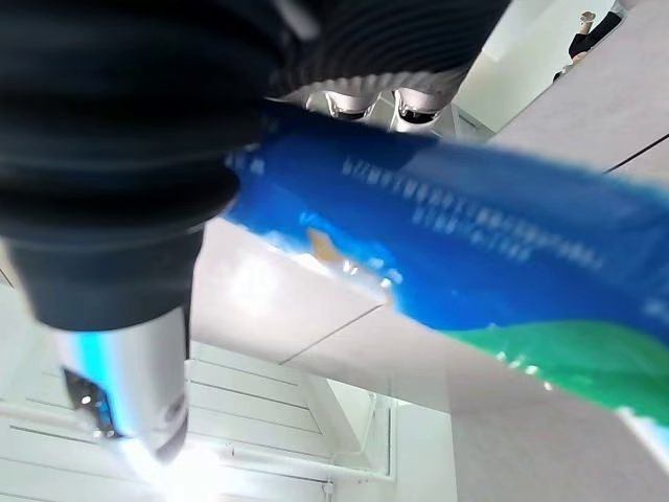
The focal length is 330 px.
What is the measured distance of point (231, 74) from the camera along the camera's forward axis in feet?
0.21

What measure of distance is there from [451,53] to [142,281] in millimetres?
86

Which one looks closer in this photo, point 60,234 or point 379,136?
point 60,234

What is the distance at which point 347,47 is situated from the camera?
76mm

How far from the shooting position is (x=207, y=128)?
6.3cm

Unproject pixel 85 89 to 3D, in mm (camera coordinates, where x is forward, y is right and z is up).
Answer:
(44, -31, 24)

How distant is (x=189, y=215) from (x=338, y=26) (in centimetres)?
5.1

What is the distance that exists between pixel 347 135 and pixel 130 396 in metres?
0.12

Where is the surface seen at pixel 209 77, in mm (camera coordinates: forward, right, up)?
(61, -20, 35)

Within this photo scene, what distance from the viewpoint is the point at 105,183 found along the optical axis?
5.0 centimetres

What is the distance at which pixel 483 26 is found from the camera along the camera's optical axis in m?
0.10

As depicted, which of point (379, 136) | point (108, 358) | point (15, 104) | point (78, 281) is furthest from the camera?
point (379, 136)

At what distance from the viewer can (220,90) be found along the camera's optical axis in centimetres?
6.5

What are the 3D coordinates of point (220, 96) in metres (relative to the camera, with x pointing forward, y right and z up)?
(0.066, -0.020, 0.034)

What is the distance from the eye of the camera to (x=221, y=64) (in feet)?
0.20

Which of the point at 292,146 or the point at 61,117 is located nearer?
the point at 61,117

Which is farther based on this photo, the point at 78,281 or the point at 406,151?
the point at 406,151

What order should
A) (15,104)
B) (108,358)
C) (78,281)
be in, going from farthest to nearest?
(108,358), (78,281), (15,104)

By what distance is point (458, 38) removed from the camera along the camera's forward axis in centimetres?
7.7

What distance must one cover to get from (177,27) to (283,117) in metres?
0.07

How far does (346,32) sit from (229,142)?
35 mm

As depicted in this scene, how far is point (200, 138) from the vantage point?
6.0 cm
